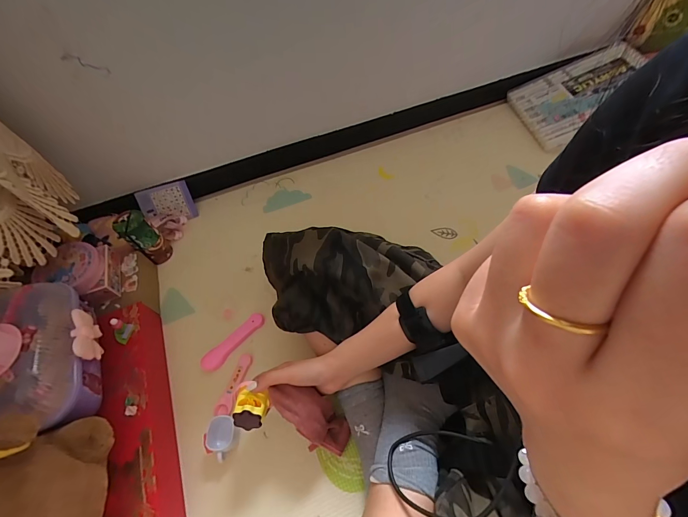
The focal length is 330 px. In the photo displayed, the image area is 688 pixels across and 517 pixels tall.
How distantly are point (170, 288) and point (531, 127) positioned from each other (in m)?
0.887

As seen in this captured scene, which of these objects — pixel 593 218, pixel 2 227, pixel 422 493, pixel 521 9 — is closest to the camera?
pixel 593 218

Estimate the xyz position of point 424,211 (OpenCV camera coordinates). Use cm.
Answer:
(18.5, -10.7, 75.2)

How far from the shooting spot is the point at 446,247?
689 millimetres

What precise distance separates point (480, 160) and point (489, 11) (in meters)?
0.302

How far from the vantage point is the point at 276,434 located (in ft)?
1.679

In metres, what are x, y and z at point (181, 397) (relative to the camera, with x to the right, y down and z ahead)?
(-0.282, 0.241, 0.572)

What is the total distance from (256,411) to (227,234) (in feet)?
1.414

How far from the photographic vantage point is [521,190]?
2.408 ft

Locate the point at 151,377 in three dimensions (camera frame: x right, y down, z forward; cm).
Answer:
(-30.4, 18.8, 52.1)

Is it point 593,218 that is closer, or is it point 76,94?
point 593,218

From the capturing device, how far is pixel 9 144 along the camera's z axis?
46.7 cm

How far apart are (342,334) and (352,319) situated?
0.024 m

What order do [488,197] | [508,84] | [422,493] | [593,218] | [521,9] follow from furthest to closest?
[508,84] → [488,197] → [521,9] → [422,493] → [593,218]

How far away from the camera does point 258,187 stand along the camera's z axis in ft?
2.659

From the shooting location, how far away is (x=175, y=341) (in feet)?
2.023

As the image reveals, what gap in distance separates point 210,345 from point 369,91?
0.579 metres

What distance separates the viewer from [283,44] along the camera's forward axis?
46.2cm

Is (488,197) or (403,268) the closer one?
(403,268)

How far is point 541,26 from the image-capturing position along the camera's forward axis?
656 mm

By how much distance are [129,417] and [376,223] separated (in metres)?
0.568

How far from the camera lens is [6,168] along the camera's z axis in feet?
1.465

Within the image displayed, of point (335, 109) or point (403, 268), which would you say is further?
point (335, 109)
